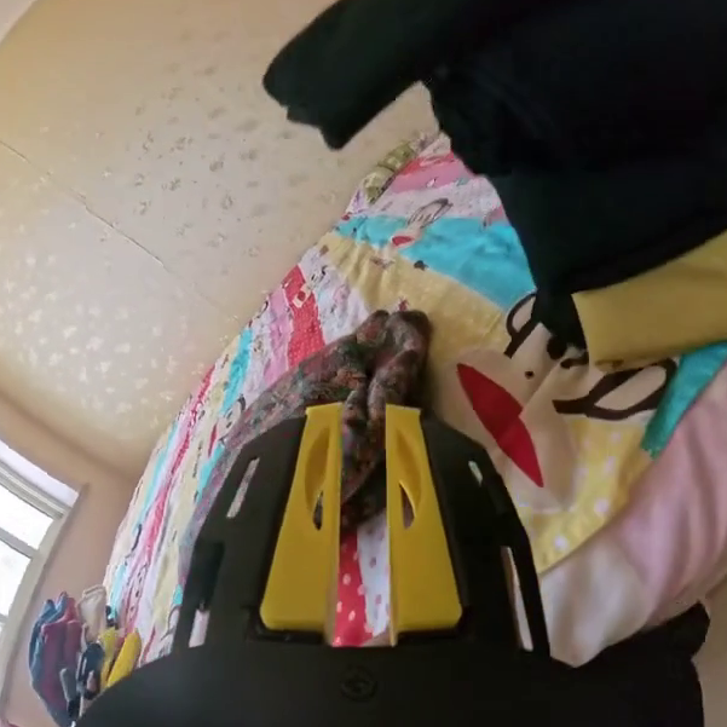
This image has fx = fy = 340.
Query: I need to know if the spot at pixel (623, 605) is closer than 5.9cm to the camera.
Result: No
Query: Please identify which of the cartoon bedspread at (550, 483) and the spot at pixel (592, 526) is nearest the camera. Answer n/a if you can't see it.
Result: spot at pixel (592, 526)
